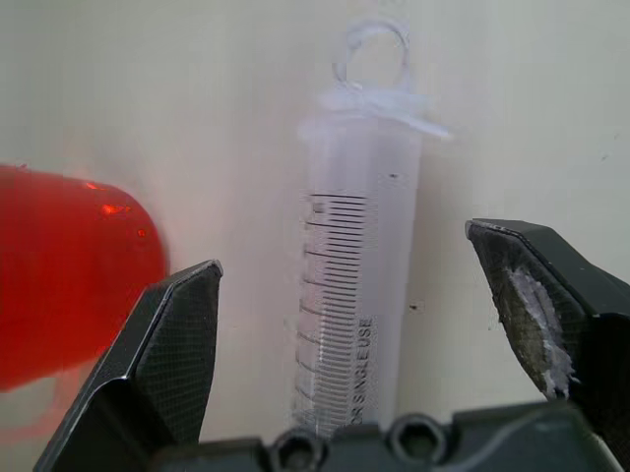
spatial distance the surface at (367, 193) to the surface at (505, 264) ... 43 millimetres.
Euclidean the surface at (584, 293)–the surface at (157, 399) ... 72 millimetres.
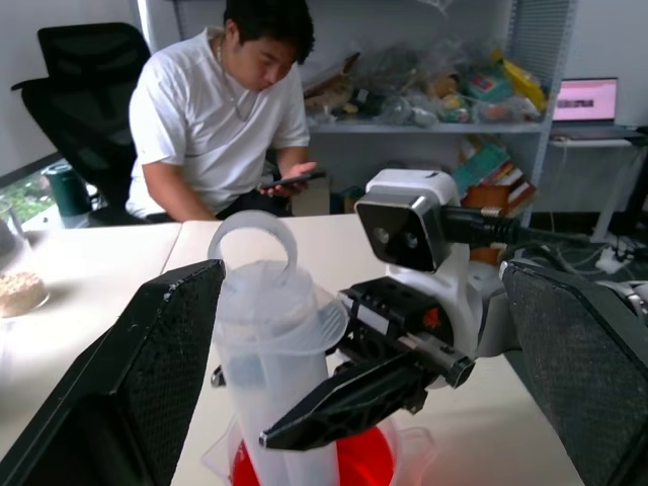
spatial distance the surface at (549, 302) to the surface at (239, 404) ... 128 millimetres.
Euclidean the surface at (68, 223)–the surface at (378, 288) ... 1480 millimetres.
